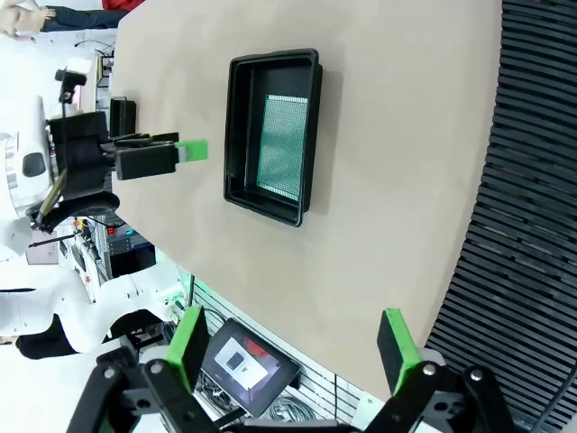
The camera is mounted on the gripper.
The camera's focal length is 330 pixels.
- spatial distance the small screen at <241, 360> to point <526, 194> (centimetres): 67
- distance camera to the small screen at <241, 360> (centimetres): 70
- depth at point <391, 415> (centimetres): 7
